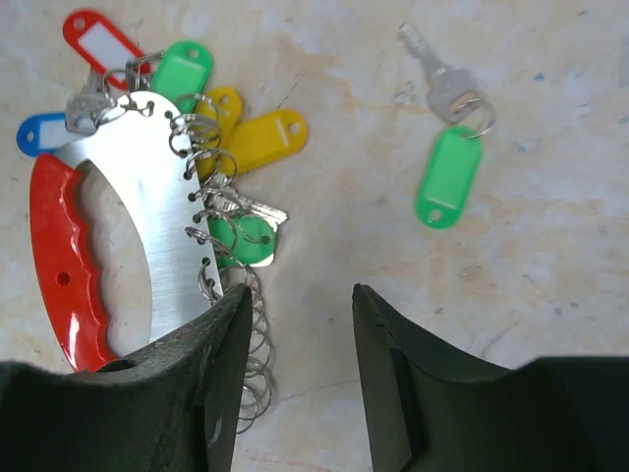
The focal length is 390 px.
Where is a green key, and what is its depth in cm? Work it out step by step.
Position in the image: (455, 159)
Opposite edges: (432, 226), (466, 127)
Size in pixels = √((466 − 432)² + (226 − 127)²) = 105 px
Actual size ≈ 4.8 cm
Distance = focal length × actual size ÷ size in pixels = 390 × 4.8 ÷ 105 = 17.8 cm
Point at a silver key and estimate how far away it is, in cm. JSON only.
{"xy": [453, 86], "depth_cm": 18.1}
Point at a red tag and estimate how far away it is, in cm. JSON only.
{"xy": [90, 33], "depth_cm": 18.9}
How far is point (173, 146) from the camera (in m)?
0.177
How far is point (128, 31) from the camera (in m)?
0.191
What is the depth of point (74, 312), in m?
0.183
